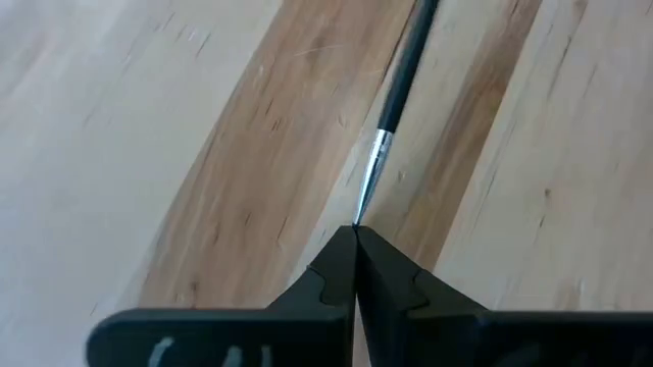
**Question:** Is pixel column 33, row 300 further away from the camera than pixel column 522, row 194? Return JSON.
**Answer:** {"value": false}

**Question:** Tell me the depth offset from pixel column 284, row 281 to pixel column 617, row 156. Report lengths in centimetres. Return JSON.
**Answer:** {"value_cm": 2.3}

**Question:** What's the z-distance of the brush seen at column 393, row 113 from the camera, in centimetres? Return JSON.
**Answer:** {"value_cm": 11.7}

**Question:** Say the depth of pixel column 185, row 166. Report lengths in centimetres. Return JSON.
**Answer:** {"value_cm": 10.5}

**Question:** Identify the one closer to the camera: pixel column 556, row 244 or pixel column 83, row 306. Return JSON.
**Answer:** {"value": "pixel column 83, row 306"}

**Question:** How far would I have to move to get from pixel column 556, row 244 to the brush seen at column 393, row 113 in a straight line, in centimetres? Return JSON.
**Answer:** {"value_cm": 7.9}

